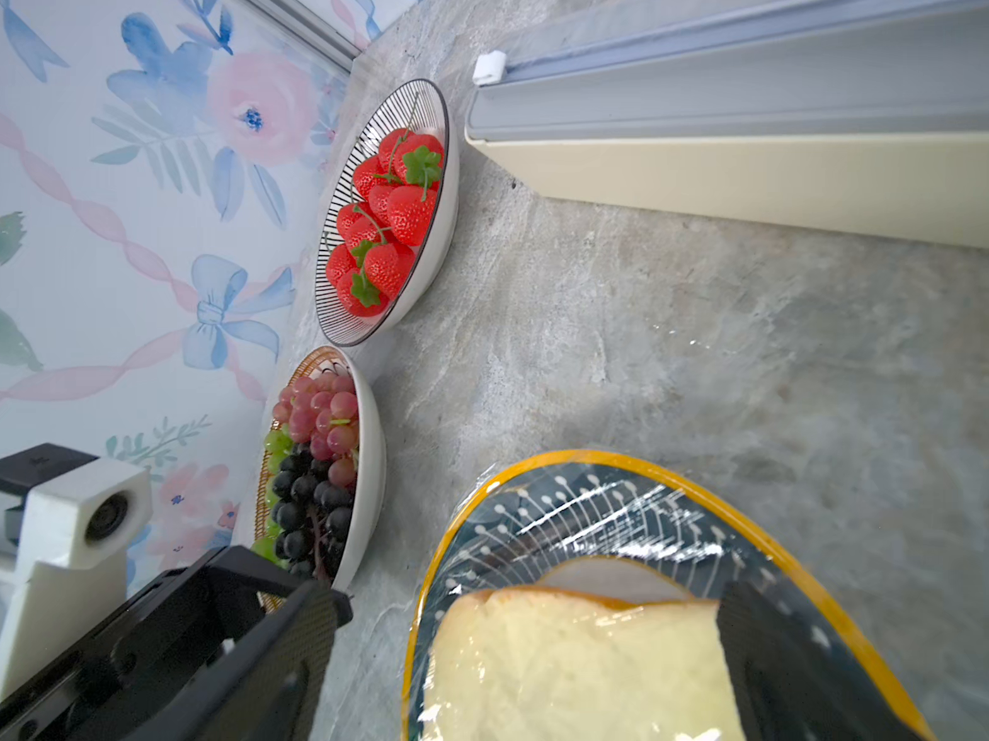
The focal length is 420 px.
<question>Work out how much the end effector should move sideways and vertically to point at the bread at (549, 666).</question>
<answer>0.2 inches right; 2.6 inches down</answer>
<question>Are the gripper fingertips closer than 4 inches to the plastic wrap at (587, 522)? Yes or no?</question>
<answer>yes</answer>
<question>distance camera the bread at (549, 666)</question>
<answer>5.8 inches</answer>
